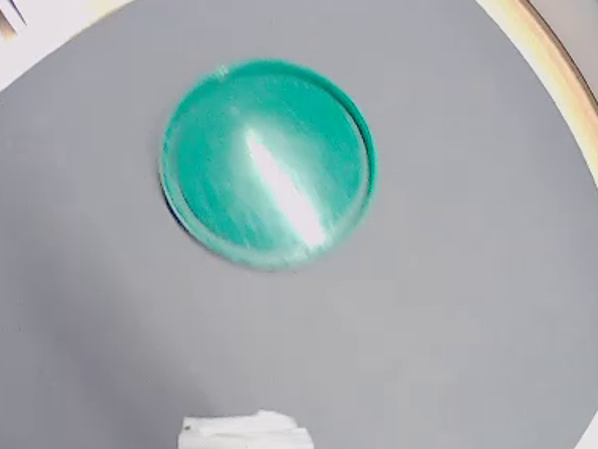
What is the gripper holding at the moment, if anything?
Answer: Nothing that can be seen.
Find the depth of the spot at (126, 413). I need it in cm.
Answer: approx. 15.4 centimetres
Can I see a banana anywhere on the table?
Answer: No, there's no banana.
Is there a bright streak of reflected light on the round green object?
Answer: Yes, a bright white streak runs across it.
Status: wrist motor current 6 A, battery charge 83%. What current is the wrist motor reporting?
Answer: The wrist motor is reporting 6 A.
